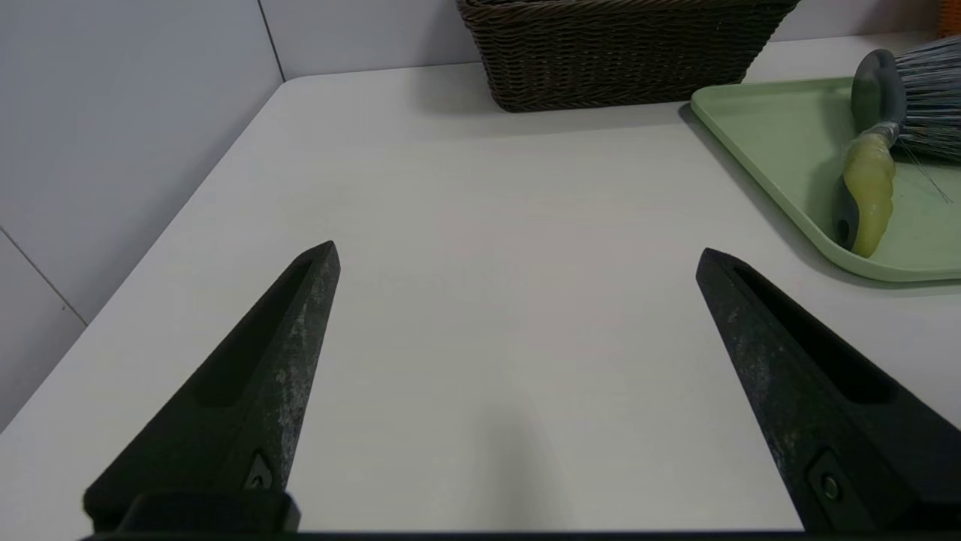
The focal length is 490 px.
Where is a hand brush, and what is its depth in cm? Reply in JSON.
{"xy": [905, 89], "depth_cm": 34.6}
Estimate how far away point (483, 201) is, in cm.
34.8
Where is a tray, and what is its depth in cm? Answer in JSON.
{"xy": [782, 125], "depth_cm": 40.0}
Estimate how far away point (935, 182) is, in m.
0.322
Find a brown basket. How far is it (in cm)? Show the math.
Location: (575, 53)
Endpoints: (481, 55), (755, 55)
Size in the image = 755 − 481 = 274 px
Real size ≈ 24.1 cm
Distance = focal length × real size / size in the image = 490 × 24.1 / 274 = 43.1 cm
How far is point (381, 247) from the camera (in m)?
0.315
